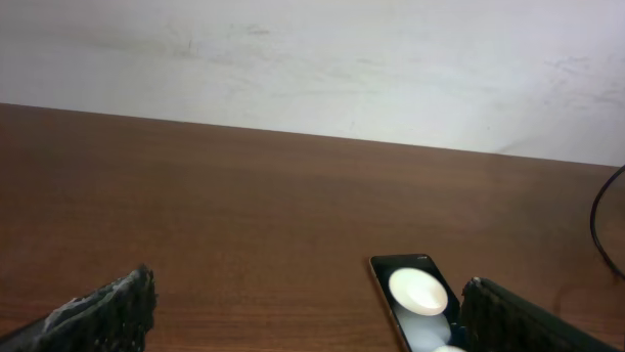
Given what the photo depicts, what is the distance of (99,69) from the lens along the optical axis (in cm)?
56.4

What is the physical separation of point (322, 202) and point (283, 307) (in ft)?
0.57

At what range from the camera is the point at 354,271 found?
1.111 feet

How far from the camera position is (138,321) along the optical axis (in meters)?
0.09

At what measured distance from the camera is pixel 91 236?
338mm

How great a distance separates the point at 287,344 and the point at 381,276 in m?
0.12

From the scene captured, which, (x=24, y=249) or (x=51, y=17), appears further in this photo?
(x=51, y=17)

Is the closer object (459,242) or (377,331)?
(377,331)

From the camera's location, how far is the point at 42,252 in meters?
0.31

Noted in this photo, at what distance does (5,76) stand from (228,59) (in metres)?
0.38

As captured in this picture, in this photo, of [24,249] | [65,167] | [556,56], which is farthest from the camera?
[556,56]

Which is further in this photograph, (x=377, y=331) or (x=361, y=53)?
(x=361, y=53)

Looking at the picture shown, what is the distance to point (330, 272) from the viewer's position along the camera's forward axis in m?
0.34

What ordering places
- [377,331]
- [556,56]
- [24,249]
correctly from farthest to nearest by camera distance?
[556,56]
[24,249]
[377,331]

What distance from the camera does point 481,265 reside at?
370 millimetres

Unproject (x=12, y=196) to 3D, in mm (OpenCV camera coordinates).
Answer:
(-341, 24, 378)

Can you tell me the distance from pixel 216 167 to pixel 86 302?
427 mm

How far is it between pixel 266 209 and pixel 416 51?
14.83 inches

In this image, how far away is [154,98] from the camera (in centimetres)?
59.1

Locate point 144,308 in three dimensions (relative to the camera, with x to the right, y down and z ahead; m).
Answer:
(-0.046, 0.036, 0.090)

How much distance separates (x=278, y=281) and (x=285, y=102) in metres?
0.37

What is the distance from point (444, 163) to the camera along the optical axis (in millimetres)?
594

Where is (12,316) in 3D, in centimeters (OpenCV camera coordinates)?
(-23.1, 10.9, 25.7)
